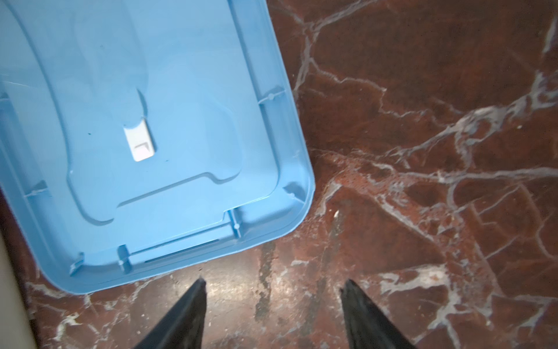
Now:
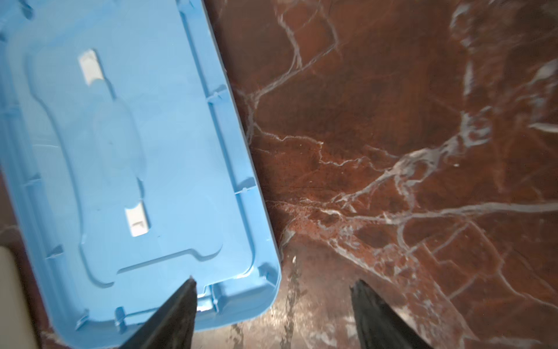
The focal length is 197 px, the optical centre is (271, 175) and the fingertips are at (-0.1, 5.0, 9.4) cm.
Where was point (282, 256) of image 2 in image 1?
[324, 209]
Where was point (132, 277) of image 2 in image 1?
[136, 208]
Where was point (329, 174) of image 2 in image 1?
[387, 125]
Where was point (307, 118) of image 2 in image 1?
[372, 59]
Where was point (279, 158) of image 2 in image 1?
[334, 103]
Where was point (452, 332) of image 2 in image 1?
[482, 289]
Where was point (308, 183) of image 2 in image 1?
[363, 133]
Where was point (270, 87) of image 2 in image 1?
[334, 17]
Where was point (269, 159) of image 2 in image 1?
[323, 102]
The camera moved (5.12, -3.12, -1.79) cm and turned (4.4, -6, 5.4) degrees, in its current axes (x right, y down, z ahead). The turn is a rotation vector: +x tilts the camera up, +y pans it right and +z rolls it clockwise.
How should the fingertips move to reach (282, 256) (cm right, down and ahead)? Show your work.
Match in image 1: (324, 209)
Lens distortion: small
Without the rotation = (324, 209) rotated by (-4.4, 6, -5.4) degrees = (352, 220)
Shift in x = 352 - 282 = 70 px
Pixels from centre = 352 - 271 = 81 px
Depth = (focal length * move right - pixels from centre * move ahead) / shift = (197 * 5.12 - 81 * (-1.79)) / 70 = (1008.64 - (-144.99)) / 70 = 1153.63 / 70 = 16.5 cm
Right of the camera ≈ 0.9 cm
Down from the camera ≈ 6.3 cm
From the fingertips = (right, down, depth) - fingertips = (0.9, 6.3, 16.5) - (-0.1, 5.0, 9.4) = (1.0, 1.3, 7.1) cm
Between the fingers? no
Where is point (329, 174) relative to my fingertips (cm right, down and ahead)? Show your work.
Match in image 1: (387, 125)
Lens distortion: small
Without the rotation = (387, 125) rotated by (-4.4, 6, -5.4) degrees = (409, 126)
Shift in x = 409 - 329 = 80 px
Pixels from centre = 409 - 271 = 138 px
Depth = (focal length * move right - pixels from centre * move ahead) / shift = (197 * 5.12 - 138 * (-1.79)) / 80 = (1008.64 - (-247.02)) / 80 = 1255.66 / 80 = 15.7 cm
Right of the camera = (x - centre x) * depth / focal length = (329 - 271) * 15.7 / 197 = 4.6 cm
Down from the camera = (y - centre y) * depth / focal length = (174 - 175) * 15.7 / 197 = -0.1 cm
From the fingertips = (right, down, depth) - fingertips = (4.6, -0.1, 15.7) - (-0.1, 5.0, 9.4) = (4.7, -5.1, 6.3) cm
Between the fingers? no
